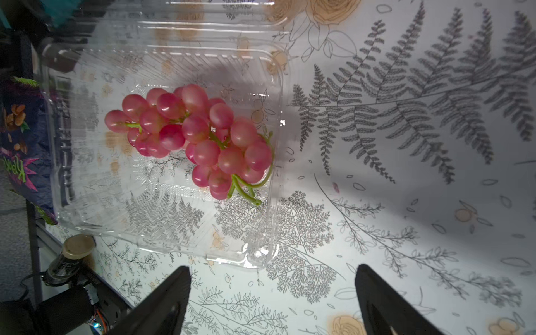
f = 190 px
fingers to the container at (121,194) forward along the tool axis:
6.8 inches.
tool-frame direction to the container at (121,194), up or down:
Down.
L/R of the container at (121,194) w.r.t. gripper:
Left.
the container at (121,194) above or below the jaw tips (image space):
Above.
